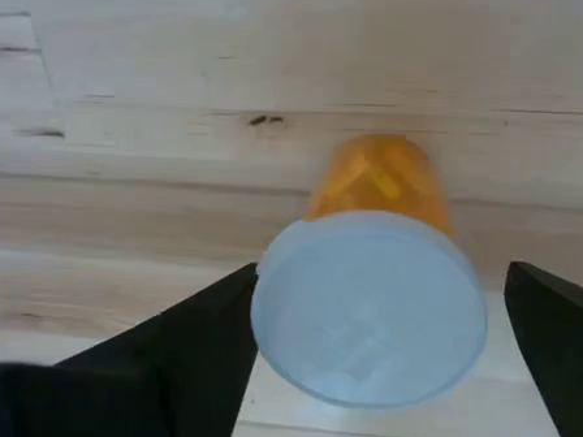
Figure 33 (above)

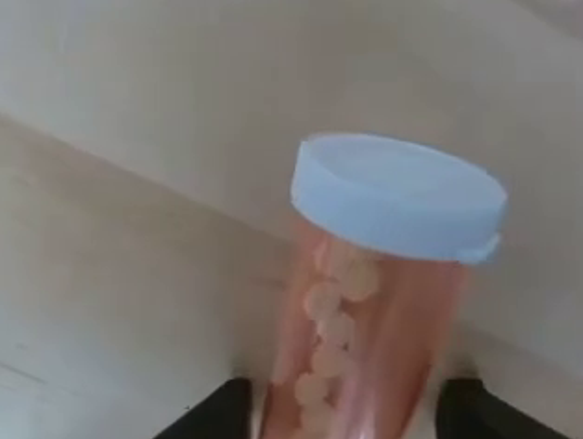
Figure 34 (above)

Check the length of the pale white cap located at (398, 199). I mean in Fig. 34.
about 3.0 cm
